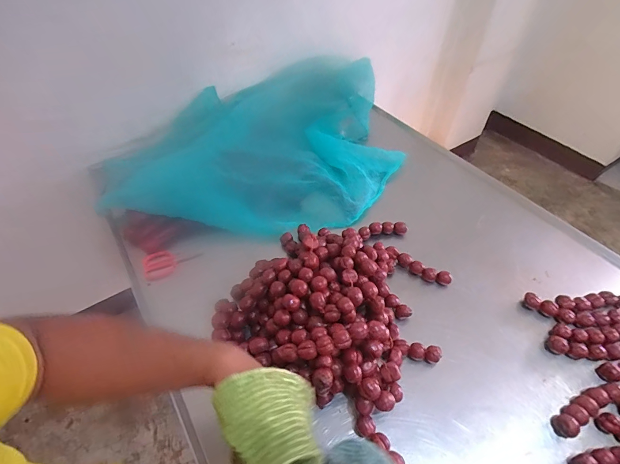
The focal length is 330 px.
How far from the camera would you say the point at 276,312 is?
65.9cm

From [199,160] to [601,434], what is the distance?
1.131 m

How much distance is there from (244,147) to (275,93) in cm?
24.9

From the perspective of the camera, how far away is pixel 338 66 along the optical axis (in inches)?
48.05

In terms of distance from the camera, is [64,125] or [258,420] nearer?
[258,420]

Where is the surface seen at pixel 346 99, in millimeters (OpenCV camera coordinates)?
(137, -491, 1241)

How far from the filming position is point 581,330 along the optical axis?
0.732 meters

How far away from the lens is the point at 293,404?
37.0 cm

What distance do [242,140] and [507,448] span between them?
0.996 m

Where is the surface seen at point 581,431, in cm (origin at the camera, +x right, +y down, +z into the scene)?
(49.9, 36.7, 61.5)

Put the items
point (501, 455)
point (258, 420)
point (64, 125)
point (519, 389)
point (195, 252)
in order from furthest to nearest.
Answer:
point (64, 125), point (195, 252), point (519, 389), point (501, 455), point (258, 420)

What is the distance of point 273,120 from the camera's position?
1.098m

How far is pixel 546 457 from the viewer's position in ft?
1.945

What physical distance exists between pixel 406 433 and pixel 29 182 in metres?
1.220

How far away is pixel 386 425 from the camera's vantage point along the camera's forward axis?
0.631 m

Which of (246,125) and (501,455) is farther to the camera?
(246,125)

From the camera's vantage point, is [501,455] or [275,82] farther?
[275,82]

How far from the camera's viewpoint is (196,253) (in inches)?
35.32

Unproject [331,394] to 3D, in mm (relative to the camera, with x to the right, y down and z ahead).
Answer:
(41, 308, 632)

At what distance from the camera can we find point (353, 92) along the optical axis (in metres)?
1.247

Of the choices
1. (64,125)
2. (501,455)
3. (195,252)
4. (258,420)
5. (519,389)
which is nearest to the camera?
(258,420)

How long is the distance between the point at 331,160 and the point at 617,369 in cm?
84.1

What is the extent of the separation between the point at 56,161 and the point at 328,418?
1.043 meters
